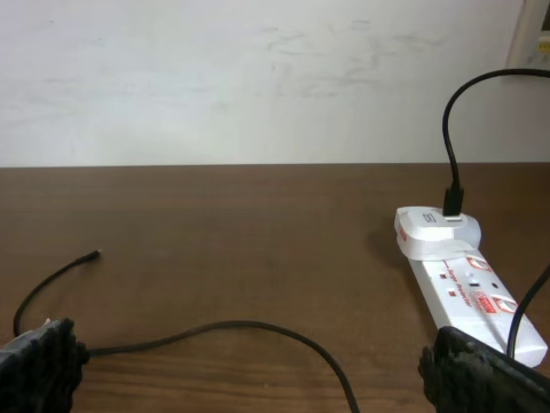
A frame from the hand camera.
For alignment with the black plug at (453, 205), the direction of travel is right.
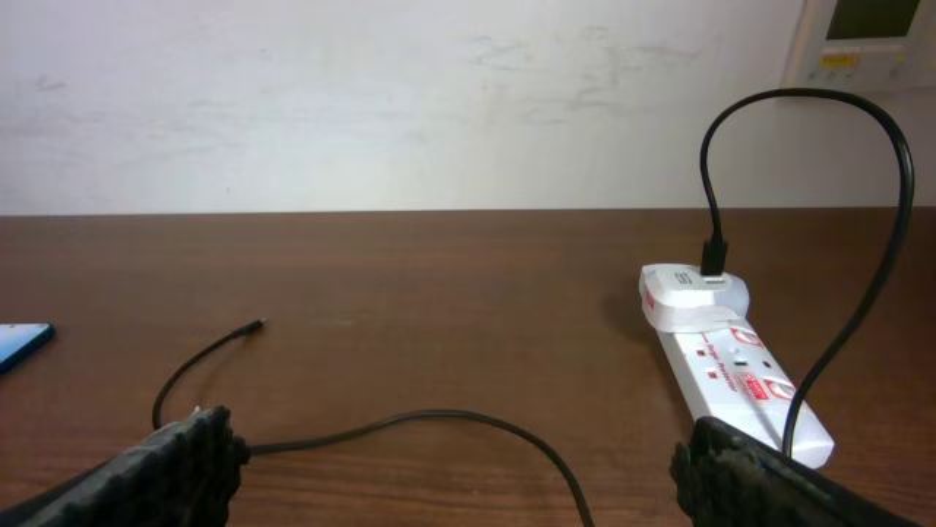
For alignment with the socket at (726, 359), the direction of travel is right.
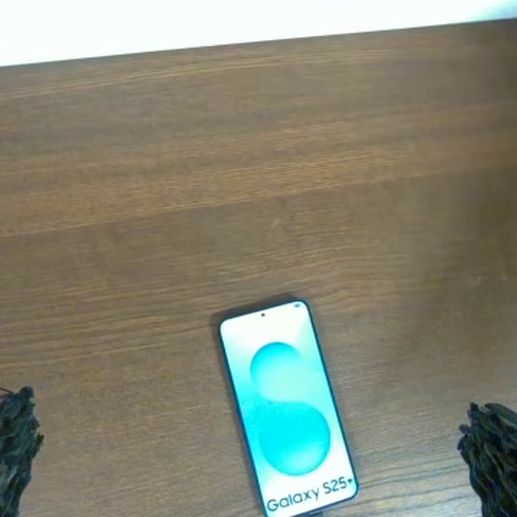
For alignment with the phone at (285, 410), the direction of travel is right.
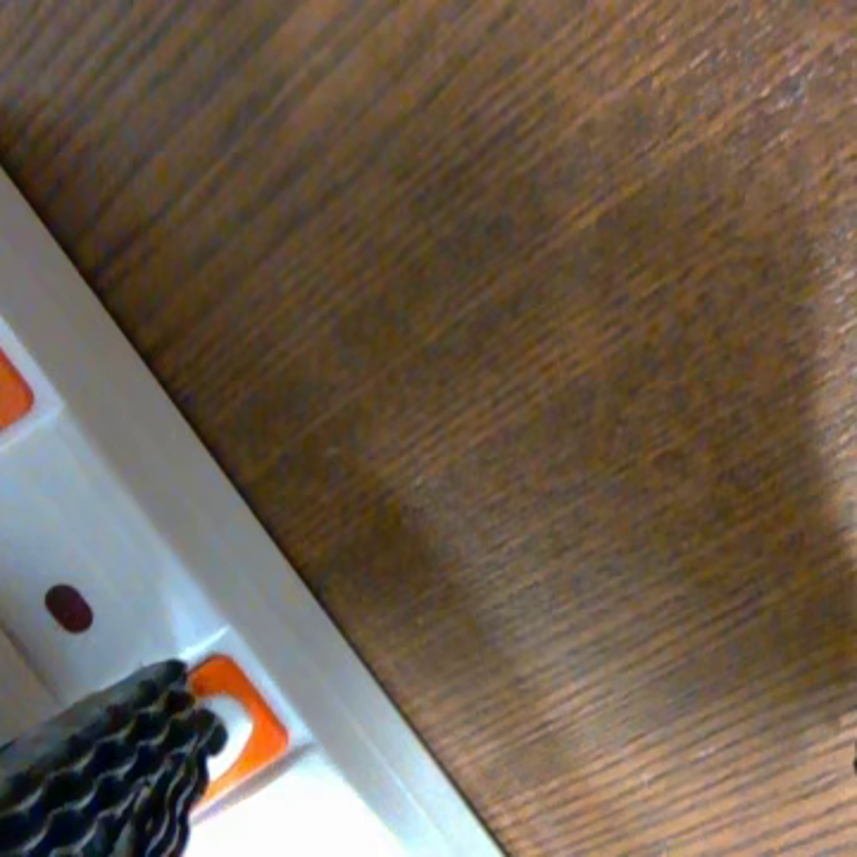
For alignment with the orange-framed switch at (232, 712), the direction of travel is left.
